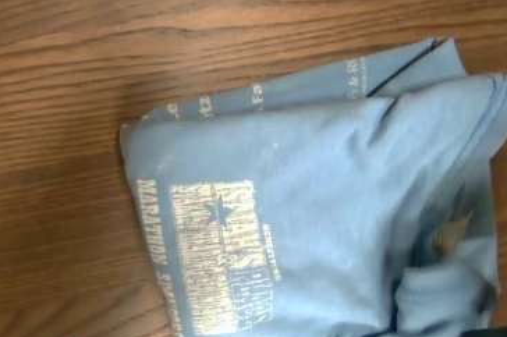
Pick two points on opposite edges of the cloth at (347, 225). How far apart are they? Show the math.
Actual size ≈ 22.5 cm
Endpoints: (156, 276), (490, 188)
Size in pixels = sqrt((490 - 156)^2 + (276 - 188)^2) = 345 px
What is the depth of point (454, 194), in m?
0.29
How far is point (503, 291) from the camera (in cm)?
34.1
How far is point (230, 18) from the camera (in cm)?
27.1
